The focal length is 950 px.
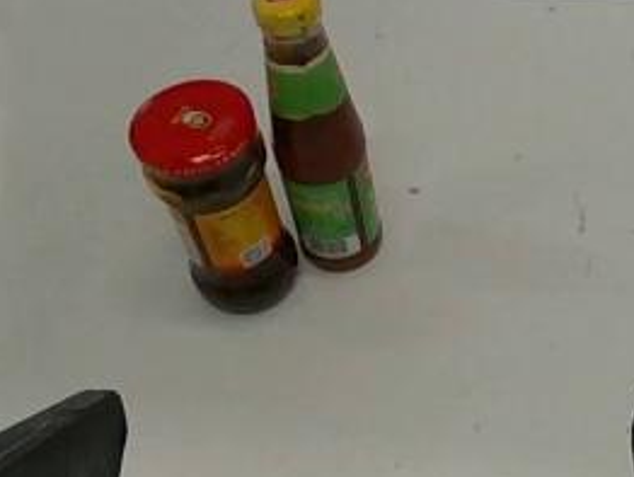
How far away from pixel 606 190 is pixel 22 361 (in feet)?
1.251

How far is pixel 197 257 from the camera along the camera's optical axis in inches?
21.83

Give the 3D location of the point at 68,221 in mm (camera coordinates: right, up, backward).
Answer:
(-166, 10, -665)

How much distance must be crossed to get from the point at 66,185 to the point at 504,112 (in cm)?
31.1

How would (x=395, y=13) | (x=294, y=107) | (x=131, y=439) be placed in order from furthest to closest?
(x=395, y=13) > (x=131, y=439) > (x=294, y=107)

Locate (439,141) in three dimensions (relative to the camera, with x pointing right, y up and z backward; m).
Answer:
(0.085, 0.066, -0.654)

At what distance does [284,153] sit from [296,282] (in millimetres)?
101

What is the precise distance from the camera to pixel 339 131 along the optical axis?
51.7cm

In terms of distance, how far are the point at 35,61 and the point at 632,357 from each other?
519 millimetres

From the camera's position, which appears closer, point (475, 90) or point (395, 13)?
point (475, 90)

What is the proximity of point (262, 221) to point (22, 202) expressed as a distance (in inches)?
8.83

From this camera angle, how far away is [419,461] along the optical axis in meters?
0.504

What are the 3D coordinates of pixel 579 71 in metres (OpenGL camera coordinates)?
(0.189, 0.120, -0.677)

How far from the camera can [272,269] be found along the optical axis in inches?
22.41

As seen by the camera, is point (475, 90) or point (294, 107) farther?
point (475, 90)

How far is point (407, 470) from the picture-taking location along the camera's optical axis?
1.647ft

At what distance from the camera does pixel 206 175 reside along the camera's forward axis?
1.621ft

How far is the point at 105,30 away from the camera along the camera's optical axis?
0.796 m

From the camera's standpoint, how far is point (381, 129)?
672 mm

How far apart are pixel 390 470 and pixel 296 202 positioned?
0.534ft

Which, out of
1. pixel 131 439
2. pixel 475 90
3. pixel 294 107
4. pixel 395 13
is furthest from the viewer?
pixel 395 13

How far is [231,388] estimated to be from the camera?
55.5 cm
